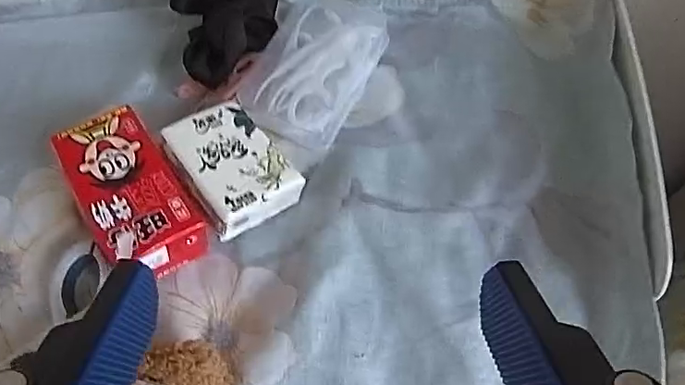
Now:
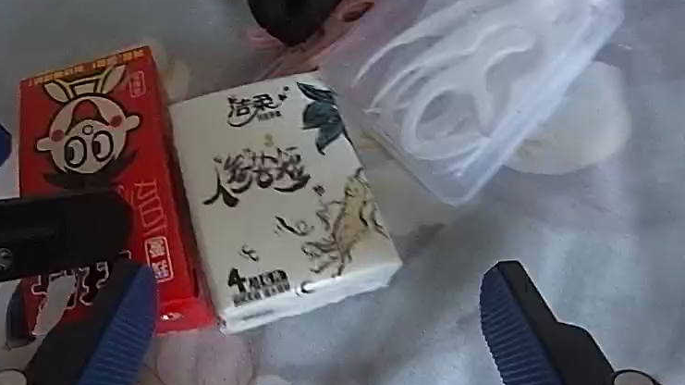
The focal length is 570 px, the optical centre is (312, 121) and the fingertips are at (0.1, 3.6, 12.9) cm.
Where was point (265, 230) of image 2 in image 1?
[235, 176]
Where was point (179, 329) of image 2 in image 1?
[190, 257]
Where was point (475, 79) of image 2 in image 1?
[318, 86]
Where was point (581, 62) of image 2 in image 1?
[371, 67]
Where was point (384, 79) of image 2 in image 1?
[270, 96]
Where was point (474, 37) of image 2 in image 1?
[313, 65]
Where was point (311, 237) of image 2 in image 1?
[259, 174]
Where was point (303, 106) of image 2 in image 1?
[232, 117]
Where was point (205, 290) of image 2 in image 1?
[213, 212]
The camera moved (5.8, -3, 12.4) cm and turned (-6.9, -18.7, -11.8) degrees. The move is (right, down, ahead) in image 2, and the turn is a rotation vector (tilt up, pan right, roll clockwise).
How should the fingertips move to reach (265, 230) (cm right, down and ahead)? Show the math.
Same point in image 1: (235, 176)
Lens distortion: small
Corrected for the turn = (235, 176) rotated by (6.9, 18.7, 11.8) degrees = (419, 110)
Disparity in x = 419 - 265 = 154 px
Pixels from centre = 419 - 312 = 107 px
Depth = (focal length * move right - pixels from centre * move ahead) / disparity = (570 * 5.8 - 107 * 12.4) / 154 = (3306 - 1326.8) / 154 = 1979.2 / 154 = 12.9 cm
Right of the camera = (x - centre x) * depth / focal length = (265 - 312) * 12.9 / 570 = -1.1 cm
Down from the camera = (y - centre y) * depth / focal length = (230 - 121) * 12.9 / 570 = 2.5 cm
Offset = (right, down, depth) - fingertips = (-1.1, 2.5, 12.9) - (0.1, 3.6, 12.9) = (-1.2, -1.1, 0.0) cm
Between the fingers? maybe
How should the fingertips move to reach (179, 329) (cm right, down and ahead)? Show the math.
Same point in image 1: (190, 257)
Lens distortion: noticeable, but triangulation still works here
Corrected for the turn = (190, 257) rotated by (6.9, 18.7, 11.8) degrees = (360, 176)
Disparity in x = 360 - 179 = 181 px
Pixels from centre = 360 - 312 = 48 px
Depth = (focal length * move right - pixels from centre * move ahead) / disparity = (570 * 5.8 - 48 * 12.4) / 181 = (3306 - 595.2) / 181 = 2710.8 / 181 = 15.0 cm
Right of the camera: about -3.7 cm
Down from the camera: about 5.9 cm
Offset = (right, down, depth) - fingertips = (-3.7, 5.9, 15.0) - (0.1, 3.6, 12.9) = (-3.8, 2.3, 2.1) cm
Between the fingers? no
